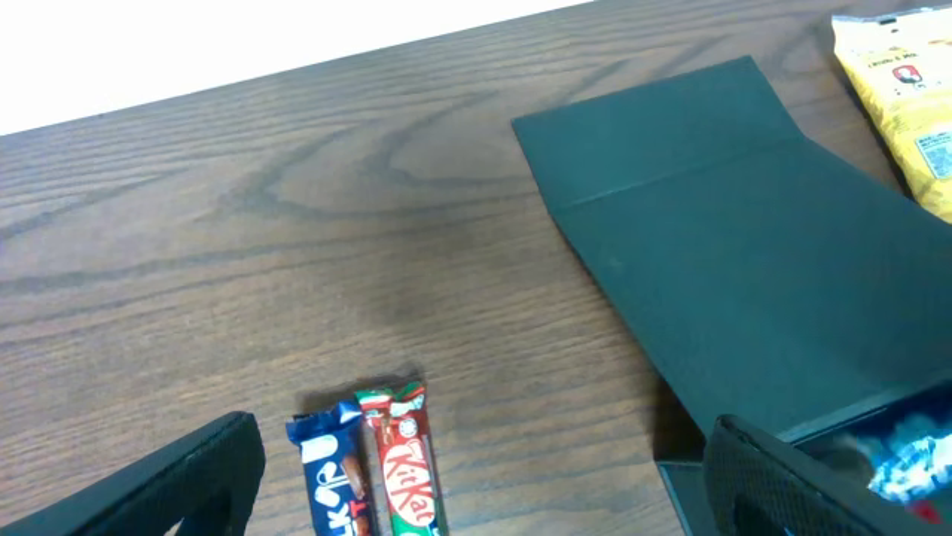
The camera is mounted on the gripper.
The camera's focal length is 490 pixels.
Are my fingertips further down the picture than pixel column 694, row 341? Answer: yes
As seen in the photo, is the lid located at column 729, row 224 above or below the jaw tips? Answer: above
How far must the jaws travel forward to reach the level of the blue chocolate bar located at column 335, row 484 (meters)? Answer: 0.101
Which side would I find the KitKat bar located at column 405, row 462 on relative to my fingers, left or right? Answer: left
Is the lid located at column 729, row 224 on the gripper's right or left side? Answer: right
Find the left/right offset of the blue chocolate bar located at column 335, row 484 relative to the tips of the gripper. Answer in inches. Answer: left by 2.9
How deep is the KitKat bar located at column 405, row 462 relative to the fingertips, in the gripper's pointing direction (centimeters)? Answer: 11.1
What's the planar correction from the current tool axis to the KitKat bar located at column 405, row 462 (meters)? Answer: left by 0.038, then down by 0.130
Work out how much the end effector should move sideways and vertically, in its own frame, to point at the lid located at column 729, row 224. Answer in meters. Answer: right by 0.154, then down by 0.033
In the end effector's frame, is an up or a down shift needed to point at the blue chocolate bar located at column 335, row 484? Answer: down
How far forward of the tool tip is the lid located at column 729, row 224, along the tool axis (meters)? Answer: 0.207
